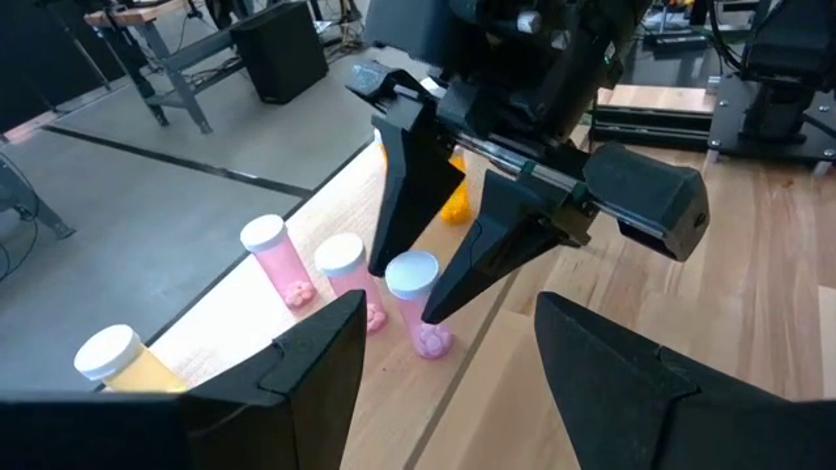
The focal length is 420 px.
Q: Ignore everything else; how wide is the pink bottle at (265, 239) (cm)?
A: About 2.2 centimetres.
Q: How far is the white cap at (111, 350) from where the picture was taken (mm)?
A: Roughly 198 millimetres.
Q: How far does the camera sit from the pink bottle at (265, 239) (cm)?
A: Around 24.3 centimetres.
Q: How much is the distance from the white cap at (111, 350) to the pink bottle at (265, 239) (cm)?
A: That's roughly 9.0 centimetres.
